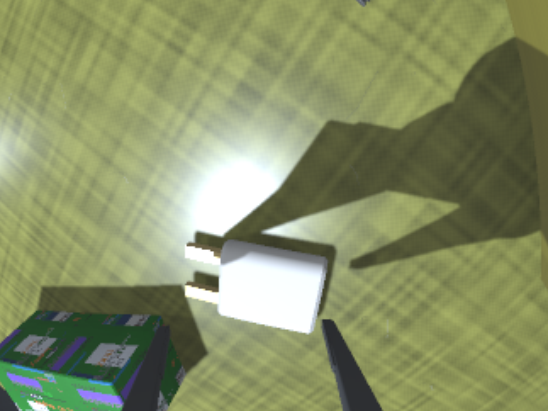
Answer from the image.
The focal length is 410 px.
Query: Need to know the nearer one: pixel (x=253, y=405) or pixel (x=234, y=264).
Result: pixel (x=234, y=264)
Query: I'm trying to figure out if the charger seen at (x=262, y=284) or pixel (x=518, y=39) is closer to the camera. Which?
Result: pixel (x=518, y=39)
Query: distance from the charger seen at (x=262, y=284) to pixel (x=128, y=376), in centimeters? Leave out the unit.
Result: 7.9
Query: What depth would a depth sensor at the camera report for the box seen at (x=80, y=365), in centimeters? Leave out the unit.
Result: 17.4
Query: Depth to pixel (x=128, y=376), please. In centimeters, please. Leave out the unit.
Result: 17.3
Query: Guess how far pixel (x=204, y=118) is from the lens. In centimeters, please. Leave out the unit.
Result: 16.3
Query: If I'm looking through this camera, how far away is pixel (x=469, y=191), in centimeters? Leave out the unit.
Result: 15.4
